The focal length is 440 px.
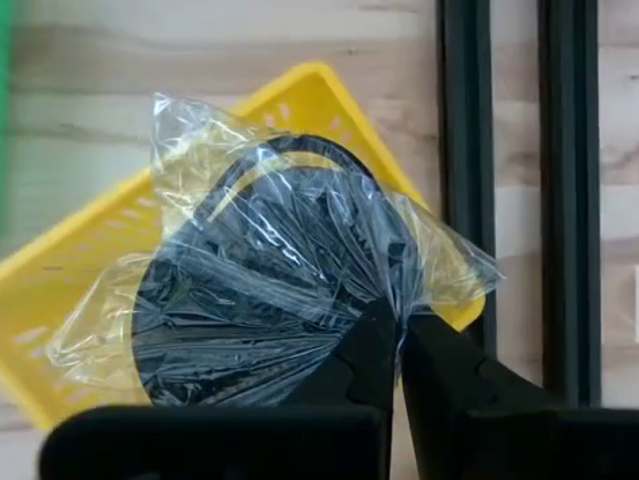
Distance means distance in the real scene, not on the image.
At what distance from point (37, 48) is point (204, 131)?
0.12 meters

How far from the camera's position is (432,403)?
71 mm

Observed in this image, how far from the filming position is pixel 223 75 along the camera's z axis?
0.21 m

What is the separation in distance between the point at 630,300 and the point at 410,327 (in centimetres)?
20.8

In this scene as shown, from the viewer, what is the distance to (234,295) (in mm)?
134

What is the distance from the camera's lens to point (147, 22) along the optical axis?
0.694ft

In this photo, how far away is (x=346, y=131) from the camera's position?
0.17 metres

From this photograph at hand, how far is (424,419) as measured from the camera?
0.252ft

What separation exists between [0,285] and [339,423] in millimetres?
160

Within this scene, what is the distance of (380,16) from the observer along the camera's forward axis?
213 millimetres

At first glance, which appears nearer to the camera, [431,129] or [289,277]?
[289,277]

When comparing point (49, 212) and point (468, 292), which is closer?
point (468, 292)

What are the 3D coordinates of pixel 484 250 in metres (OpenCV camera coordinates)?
(0.079, 0.005, 0.205)

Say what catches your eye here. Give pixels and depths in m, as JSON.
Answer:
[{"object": "plastic-wrapped dark disc", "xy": [249, 290], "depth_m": 0.133}]

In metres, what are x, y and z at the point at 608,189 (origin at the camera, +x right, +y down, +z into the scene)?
(0.158, -0.027, 0.227)

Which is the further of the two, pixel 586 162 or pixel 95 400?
pixel 586 162

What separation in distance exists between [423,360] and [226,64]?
0.18m

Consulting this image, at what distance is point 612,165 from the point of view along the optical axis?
226mm
